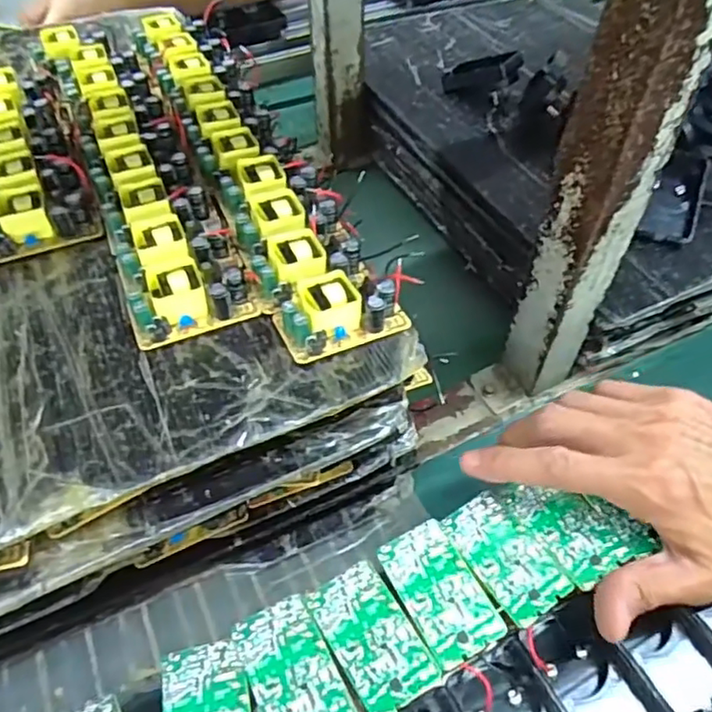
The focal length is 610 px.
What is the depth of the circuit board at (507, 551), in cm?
30.9
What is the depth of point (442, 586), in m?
0.296
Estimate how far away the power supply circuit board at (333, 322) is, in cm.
30.7
